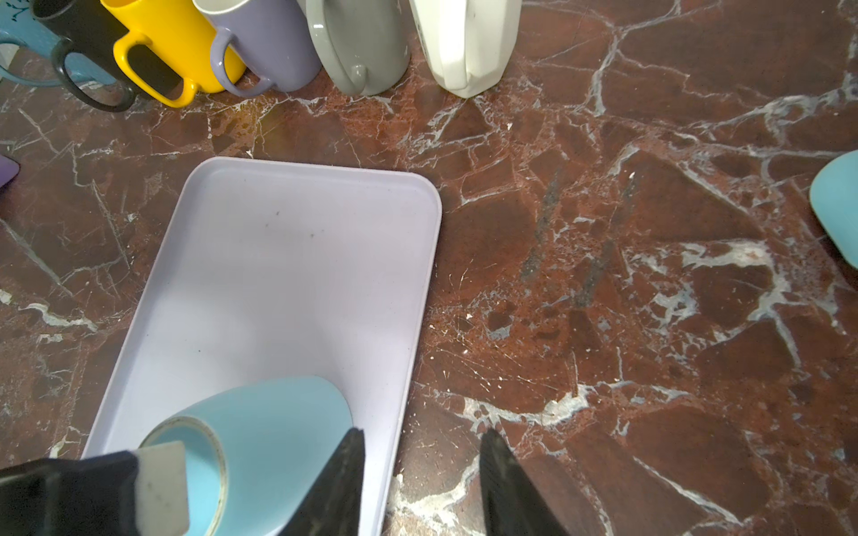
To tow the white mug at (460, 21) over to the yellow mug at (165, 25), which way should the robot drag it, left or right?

left

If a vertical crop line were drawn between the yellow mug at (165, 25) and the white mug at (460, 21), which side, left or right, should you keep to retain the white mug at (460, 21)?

right

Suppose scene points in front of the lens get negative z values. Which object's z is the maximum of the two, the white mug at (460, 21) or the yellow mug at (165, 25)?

the white mug

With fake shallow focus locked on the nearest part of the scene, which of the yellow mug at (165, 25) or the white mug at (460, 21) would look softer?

the yellow mug

